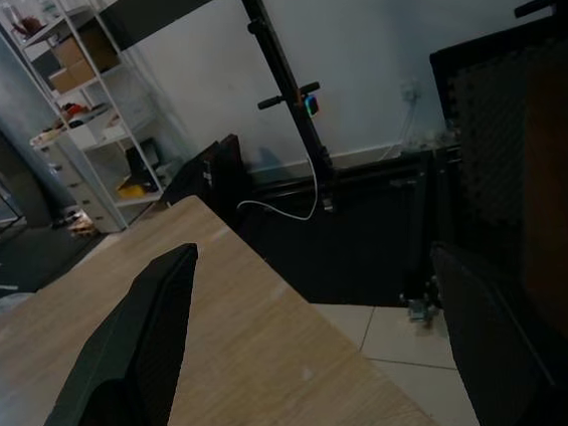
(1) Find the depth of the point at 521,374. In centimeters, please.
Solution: 7.1
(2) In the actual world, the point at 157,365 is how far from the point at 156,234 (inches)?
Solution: 20.4
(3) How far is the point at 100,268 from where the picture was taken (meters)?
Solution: 0.565
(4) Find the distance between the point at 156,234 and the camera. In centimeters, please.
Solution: 57.1
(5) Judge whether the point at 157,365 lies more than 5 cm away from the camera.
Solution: yes
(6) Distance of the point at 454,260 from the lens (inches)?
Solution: 3.8
